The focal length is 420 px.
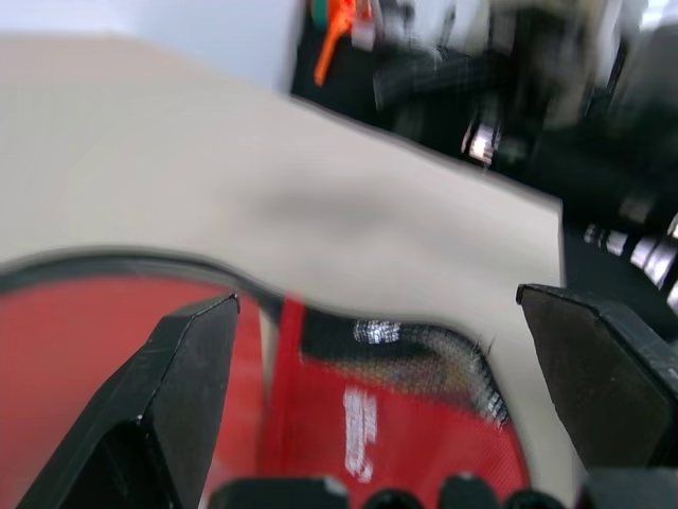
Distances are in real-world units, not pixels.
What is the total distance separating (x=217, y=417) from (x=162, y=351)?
25 mm

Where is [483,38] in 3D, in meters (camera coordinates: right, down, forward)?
(0.077, -0.116, 0.219)

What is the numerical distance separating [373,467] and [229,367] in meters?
0.106

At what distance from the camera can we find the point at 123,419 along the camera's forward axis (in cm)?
5.7

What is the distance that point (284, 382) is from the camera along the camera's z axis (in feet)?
0.650

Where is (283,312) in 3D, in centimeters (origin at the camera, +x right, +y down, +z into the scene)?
(-3.2, 3.1, 24.0)

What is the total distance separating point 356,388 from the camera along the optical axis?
0.202 metres

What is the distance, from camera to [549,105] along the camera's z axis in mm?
213

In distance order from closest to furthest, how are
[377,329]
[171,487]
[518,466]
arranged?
[171,487], [518,466], [377,329]

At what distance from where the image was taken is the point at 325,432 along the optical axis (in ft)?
0.591

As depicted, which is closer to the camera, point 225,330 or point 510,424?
point 225,330

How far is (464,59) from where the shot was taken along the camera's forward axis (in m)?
0.211

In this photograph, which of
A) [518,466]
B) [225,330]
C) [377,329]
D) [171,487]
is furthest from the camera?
[377,329]

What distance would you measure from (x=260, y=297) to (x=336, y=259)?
8.1 centimetres

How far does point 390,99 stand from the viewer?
0.209 metres

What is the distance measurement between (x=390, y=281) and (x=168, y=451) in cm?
25.2

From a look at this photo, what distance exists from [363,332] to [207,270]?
10.2 centimetres

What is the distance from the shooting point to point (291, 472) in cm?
16.3

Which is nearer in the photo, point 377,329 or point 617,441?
point 617,441

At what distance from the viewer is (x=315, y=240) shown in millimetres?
326

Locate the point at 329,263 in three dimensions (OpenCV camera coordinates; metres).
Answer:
(-0.006, 0.004, 0.305)

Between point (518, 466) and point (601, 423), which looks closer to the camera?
point (601, 423)
